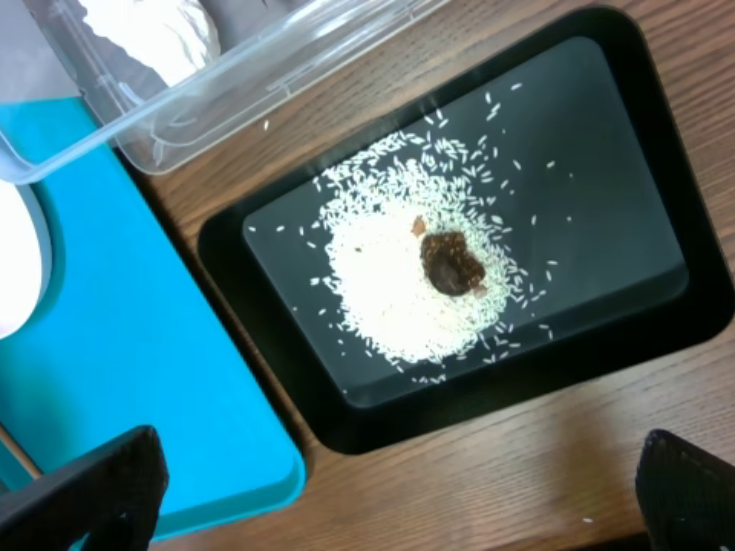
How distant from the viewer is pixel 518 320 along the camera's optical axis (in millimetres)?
320

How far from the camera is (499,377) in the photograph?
1.092 ft

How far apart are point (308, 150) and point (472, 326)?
0.156 m

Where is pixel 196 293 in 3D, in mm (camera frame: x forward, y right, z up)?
(368, -123, -13)

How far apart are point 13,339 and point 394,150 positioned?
364 millimetres

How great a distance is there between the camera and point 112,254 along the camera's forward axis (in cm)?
38.0

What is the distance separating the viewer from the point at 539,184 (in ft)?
0.941

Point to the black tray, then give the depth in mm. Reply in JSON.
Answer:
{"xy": [633, 169], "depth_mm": 272}

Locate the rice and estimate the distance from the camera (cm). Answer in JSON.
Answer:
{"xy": [403, 291], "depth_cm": 33.1}

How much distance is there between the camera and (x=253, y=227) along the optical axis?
34.2 cm

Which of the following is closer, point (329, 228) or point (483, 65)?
point (483, 65)

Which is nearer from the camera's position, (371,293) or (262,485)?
(371,293)

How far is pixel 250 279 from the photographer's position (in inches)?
13.81

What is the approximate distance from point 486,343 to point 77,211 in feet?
1.013

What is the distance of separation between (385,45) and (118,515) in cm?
26.8

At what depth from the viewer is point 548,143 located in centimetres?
27.8

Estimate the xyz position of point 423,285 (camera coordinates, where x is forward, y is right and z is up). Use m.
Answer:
(0.326, 0.037, -0.007)

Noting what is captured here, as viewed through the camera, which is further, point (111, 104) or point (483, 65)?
point (111, 104)

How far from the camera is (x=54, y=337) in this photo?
0.423m
